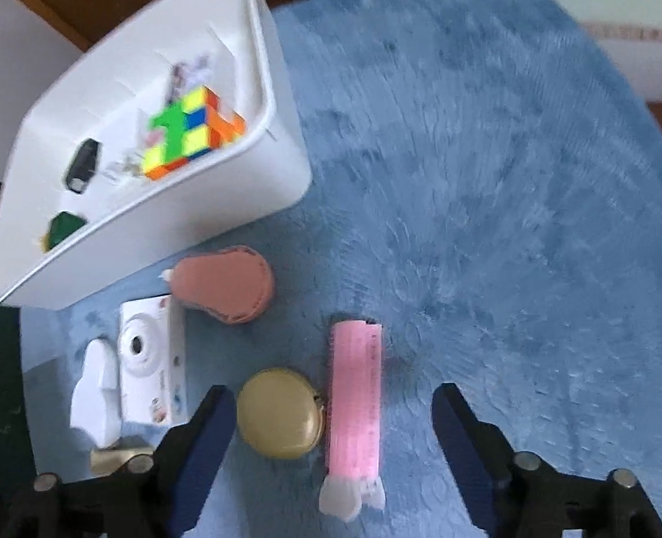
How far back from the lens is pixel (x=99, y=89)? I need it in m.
0.303 meters

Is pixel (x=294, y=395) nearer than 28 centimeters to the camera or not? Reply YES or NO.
YES

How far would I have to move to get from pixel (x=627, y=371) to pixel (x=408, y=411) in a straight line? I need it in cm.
13.2 centimeters

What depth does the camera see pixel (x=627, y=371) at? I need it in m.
0.144 meters

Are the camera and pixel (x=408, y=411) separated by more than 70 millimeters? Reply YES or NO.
YES

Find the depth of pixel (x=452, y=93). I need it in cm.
21.9 centimeters

